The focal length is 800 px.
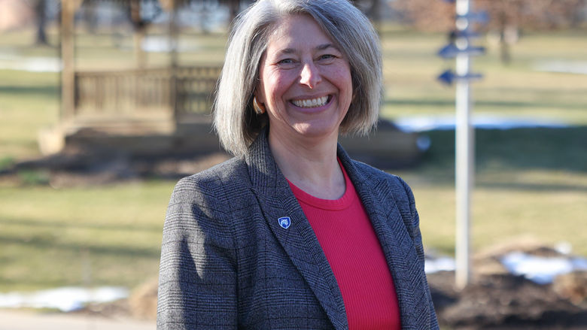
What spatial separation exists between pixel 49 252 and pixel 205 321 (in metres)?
7.06

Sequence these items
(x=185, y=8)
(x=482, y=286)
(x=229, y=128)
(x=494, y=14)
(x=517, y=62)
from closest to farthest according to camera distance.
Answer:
(x=229, y=128) → (x=482, y=286) → (x=185, y=8) → (x=494, y=14) → (x=517, y=62)

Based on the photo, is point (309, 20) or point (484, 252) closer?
point (309, 20)

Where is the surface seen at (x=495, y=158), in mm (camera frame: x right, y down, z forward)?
(3852, -129, 15336)

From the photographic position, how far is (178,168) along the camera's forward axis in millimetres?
14258

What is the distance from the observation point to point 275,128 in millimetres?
2340

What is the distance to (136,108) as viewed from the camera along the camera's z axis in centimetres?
1598

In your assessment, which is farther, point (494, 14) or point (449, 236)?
point (494, 14)

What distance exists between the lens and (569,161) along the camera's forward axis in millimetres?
14891

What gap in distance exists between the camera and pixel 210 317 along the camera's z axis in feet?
6.36

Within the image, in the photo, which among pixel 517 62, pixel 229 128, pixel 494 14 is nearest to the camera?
pixel 229 128

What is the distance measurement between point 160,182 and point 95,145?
238 cm

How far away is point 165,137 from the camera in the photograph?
1528 centimetres

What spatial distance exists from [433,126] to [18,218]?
1045cm

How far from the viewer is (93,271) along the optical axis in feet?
25.7

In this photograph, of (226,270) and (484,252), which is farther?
(484,252)

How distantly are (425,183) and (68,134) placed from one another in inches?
264

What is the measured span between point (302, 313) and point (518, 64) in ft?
130

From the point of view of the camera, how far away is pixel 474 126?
17875 millimetres

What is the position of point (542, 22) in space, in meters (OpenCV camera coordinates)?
(10.88, -6.22, 35.19)

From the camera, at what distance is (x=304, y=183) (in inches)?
91.6

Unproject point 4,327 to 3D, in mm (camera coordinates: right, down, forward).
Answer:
(-2088, 1173, 5805)

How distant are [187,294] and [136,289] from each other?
537 cm
